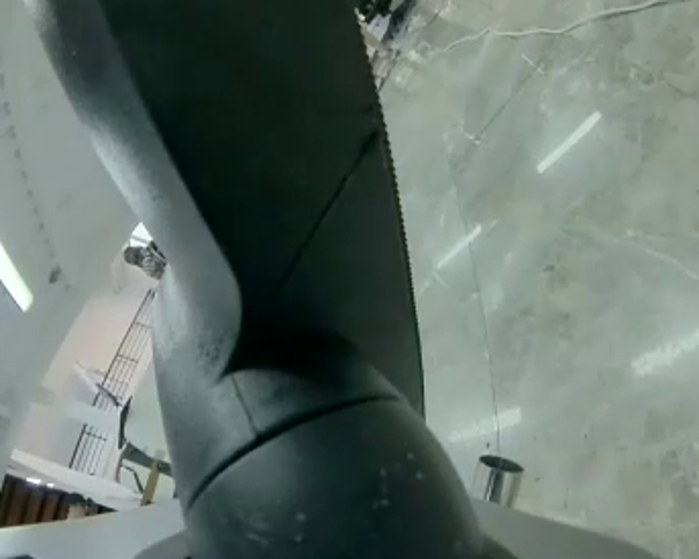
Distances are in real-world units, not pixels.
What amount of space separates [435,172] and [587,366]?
2.233ft

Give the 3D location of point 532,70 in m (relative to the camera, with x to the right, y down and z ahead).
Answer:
(0.389, -0.456, 0.558)

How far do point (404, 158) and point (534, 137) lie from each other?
694mm

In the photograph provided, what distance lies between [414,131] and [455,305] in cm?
87.7

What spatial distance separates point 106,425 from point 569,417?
432.9 centimetres

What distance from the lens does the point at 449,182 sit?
73.8 cm

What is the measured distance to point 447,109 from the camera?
931 mm

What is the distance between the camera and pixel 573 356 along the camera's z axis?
29.2 centimetres

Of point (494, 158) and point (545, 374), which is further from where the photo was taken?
point (494, 158)

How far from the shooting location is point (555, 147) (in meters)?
0.44

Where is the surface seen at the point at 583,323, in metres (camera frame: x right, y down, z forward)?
(0.262, 0.041, 0.297)

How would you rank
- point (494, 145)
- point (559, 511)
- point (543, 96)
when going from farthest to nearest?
point (494, 145)
point (543, 96)
point (559, 511)

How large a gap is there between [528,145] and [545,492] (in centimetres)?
53.8

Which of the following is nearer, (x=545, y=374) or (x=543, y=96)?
(x=545, y=374)

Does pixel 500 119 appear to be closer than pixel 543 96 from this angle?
No

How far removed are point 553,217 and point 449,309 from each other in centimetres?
23.1

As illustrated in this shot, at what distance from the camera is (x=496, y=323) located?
424 mm

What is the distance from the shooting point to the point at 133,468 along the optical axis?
2.82 metres

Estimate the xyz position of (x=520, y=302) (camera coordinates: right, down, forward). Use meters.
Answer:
(0.237, 0.028, 0.398)

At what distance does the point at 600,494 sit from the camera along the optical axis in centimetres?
19.4

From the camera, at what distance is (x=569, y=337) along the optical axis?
12.07 inches

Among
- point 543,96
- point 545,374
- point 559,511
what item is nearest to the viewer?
point 559,511

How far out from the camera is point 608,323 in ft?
0.88
